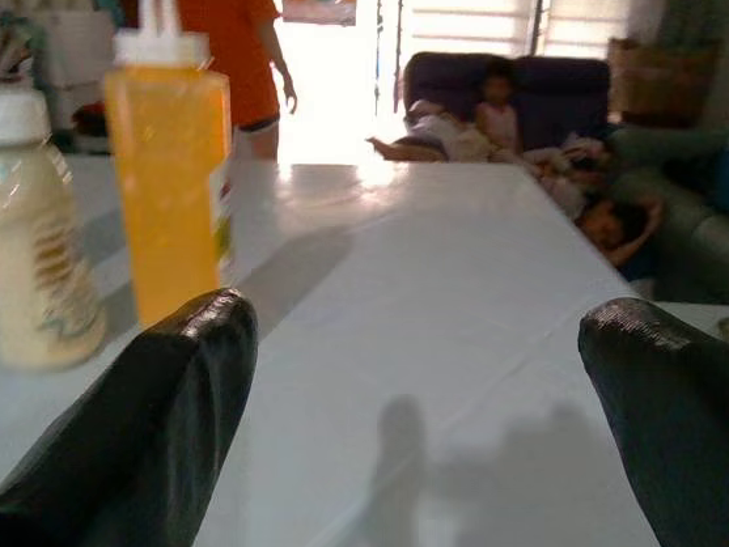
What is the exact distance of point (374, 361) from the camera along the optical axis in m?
0.33

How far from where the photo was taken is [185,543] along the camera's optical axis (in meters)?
0.07

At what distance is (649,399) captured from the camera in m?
0.08

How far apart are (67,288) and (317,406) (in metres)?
0.16

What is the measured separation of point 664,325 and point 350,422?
8.66 inches

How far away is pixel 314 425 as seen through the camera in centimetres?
27.9

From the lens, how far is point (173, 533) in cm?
6.7

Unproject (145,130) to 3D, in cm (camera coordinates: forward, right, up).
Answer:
(27.2, -11.0, 7.2)

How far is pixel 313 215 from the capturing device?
0.57 meters

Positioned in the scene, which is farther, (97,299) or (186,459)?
(97,299)

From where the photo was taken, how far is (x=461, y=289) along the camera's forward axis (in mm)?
425

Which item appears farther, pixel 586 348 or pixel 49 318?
pixel 49 318

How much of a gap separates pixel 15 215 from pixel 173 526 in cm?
26.2

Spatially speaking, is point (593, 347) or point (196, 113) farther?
point (196, 113)

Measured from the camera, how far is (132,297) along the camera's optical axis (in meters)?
0.39

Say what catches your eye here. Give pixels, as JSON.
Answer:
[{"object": "dark sofa", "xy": [521, 107]}]

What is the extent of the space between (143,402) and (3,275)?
27.3 centimetres

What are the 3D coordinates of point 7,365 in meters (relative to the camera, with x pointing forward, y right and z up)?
(0.307, -0.205, -0.053)
